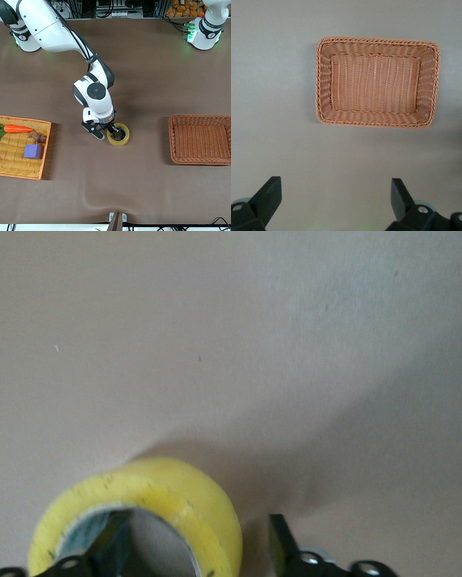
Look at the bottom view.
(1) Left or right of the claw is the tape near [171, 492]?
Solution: Left
